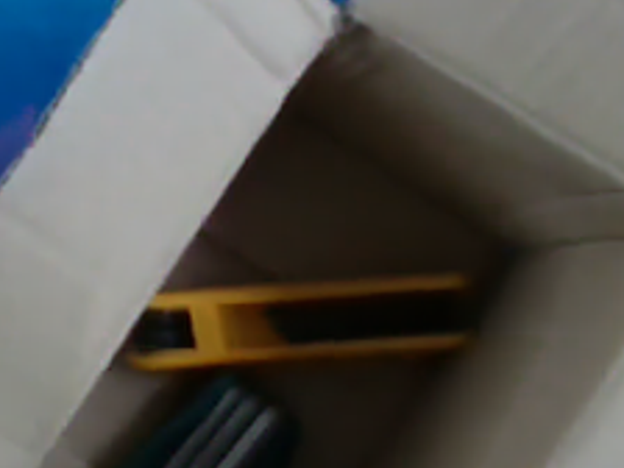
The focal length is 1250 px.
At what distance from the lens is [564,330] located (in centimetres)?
36.9

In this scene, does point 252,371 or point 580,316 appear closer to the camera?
point 580,316

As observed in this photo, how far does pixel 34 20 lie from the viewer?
43.6cm

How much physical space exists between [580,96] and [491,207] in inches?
4.52

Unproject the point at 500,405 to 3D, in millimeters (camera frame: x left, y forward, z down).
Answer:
(-55, 375, 50)

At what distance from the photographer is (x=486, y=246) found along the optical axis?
46.2cm

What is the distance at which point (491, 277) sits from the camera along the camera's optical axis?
45.6 centimetres

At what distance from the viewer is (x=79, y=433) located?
17.02 inches

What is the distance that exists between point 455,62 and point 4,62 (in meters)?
0.18

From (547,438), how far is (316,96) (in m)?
0.14

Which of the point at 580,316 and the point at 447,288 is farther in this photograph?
the point at 447,288

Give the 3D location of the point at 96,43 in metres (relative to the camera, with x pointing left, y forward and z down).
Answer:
(0.047, 0.274, -0.042)

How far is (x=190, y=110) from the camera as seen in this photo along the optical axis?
0.29 m

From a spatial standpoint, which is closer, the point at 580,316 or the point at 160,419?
the point at 580,316

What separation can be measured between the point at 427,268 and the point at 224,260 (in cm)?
7.4

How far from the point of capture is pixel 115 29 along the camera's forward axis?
27.5 cm

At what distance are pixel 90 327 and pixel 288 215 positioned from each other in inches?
6.61

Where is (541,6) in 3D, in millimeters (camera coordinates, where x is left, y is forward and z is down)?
(-53, 305, -52)

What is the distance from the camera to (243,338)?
1.418 ft

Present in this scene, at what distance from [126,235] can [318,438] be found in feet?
0.58

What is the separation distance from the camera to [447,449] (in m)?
0.39
